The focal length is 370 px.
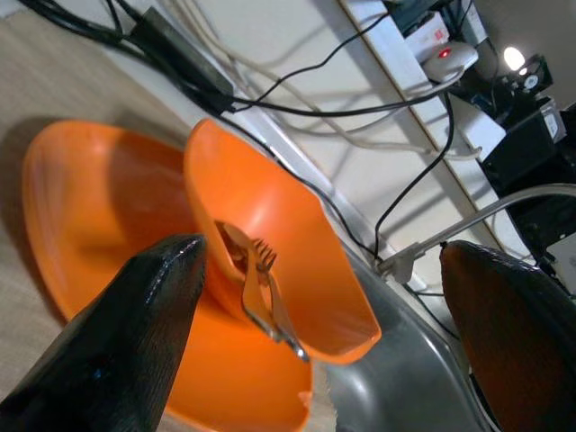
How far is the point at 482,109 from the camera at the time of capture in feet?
1.775

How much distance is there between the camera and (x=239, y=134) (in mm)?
500

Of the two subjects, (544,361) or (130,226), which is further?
(130,226)

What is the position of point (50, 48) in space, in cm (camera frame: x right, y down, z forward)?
(-18.3, -13.5, 27.3)

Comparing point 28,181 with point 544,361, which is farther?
point 28,181

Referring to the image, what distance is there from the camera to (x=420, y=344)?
28.08 inches

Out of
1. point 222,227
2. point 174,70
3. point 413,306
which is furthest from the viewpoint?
point 413,306

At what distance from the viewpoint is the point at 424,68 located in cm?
52.2

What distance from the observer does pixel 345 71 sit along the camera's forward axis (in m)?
0.499

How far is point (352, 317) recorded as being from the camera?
12.24 inches

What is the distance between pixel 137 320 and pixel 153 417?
0.023 meters

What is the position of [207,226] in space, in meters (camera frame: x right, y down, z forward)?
(-0.043, 0.001, 0.190)

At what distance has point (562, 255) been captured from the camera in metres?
0.729

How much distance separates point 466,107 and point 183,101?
0.399m

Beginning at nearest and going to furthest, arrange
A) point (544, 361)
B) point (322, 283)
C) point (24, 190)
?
1. point (544, 361)
2. point (24, 190)
3. point (322, 283)

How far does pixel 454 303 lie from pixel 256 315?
87mm

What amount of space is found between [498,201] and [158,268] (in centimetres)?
62.5

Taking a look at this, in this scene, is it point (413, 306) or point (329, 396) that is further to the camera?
point (413, 306)

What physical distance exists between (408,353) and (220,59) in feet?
2.057

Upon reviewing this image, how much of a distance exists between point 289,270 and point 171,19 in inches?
13.47

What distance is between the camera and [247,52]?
1.569 ft

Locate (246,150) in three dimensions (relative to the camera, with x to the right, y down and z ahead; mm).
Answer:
(-37, -62, 307)

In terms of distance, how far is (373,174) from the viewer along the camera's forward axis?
2.010 feet
